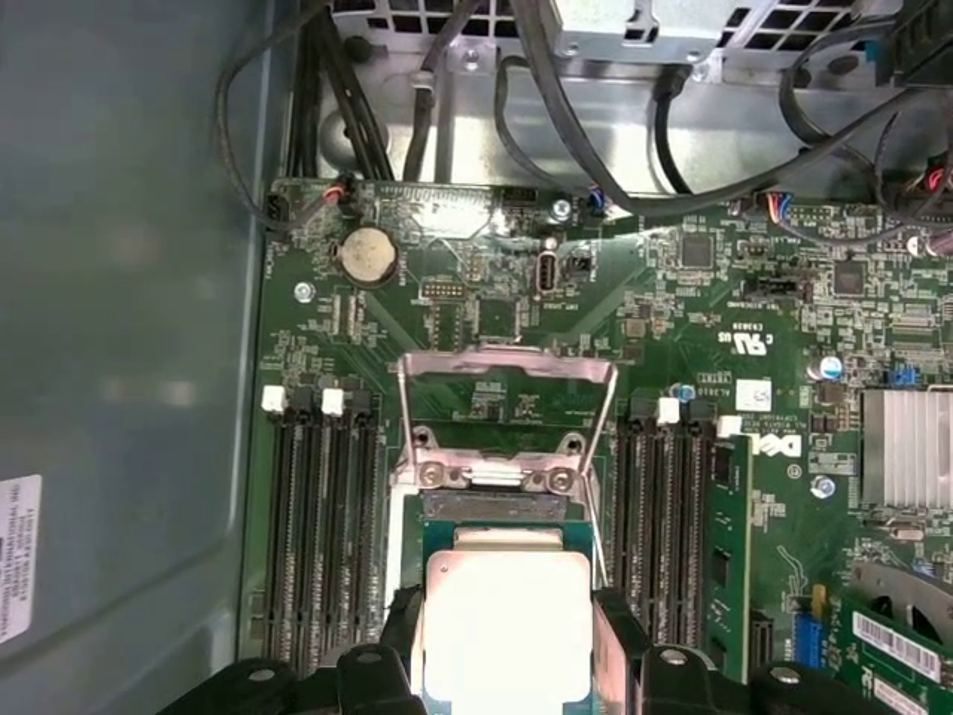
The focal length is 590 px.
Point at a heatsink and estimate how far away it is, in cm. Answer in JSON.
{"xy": [909, 425], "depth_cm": 20.4}
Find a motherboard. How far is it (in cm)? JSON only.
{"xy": [763, 453], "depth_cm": 21.7}
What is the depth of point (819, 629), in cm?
20.2
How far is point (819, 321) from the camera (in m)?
0.220
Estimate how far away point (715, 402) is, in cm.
21.7
